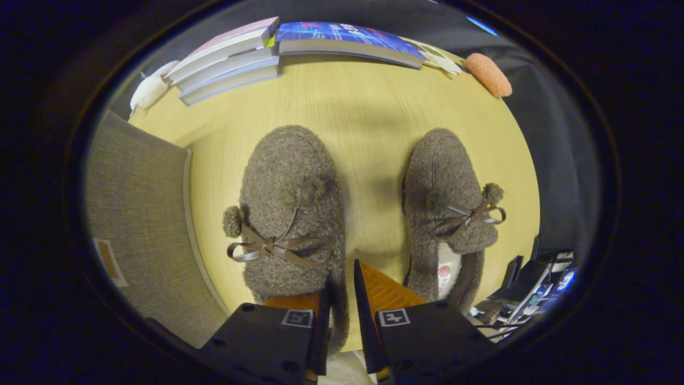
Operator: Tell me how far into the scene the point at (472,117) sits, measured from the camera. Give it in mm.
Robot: I'd say 230 mm.
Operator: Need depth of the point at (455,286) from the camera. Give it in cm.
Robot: It's about 14.1 cm away.
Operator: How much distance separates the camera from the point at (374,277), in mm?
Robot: Around 114 mm.
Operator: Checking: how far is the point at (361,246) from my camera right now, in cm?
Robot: Maybe 16.8 cm.
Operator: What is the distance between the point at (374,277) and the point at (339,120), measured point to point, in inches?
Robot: Straight line: 7.3 in.
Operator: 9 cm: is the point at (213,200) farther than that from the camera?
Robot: yes
